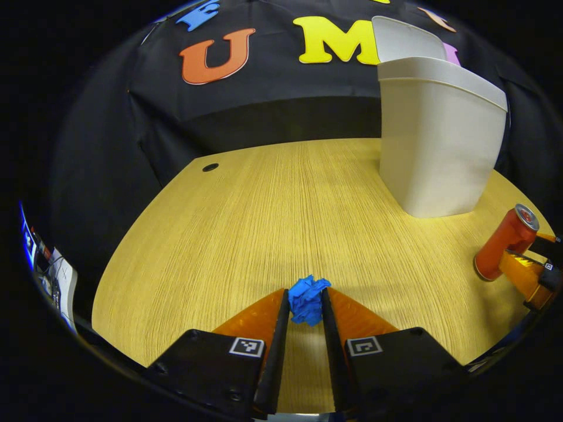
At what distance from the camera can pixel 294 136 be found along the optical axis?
0.56 metres

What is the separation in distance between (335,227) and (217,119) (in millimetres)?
531

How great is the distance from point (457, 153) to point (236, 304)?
322 mm

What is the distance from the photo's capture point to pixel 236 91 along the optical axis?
0.45m

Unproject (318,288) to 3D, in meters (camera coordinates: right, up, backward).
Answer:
(0.028, -0.073, -0.140)

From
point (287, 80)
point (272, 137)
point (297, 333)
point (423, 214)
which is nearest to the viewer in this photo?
point (297, 333)

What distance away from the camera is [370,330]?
0.07 m

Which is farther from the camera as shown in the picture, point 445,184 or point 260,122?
point 260,122

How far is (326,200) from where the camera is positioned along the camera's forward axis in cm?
29.2

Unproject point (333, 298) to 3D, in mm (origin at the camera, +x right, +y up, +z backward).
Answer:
(37, -73, -121)

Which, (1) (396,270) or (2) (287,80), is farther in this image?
(2) (287,80)

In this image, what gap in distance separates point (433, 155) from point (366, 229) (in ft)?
0.45

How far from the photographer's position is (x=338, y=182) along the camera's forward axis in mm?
327

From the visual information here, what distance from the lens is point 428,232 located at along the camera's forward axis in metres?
0.19

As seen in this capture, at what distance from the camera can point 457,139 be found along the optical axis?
0.12 meters

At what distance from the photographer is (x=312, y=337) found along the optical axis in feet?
0.43

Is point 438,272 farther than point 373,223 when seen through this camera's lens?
No

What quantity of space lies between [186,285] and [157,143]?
1.987ft

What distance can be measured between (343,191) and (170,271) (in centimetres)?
31.4

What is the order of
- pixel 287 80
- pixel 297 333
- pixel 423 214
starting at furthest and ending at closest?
pixel 287 80, pixel 423 214, pixel 297 333

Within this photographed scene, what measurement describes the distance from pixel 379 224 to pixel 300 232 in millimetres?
109

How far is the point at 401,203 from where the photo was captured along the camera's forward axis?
0.24 metres

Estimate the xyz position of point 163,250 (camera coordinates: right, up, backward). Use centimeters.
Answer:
(-20.5, -7.4, -27.0)
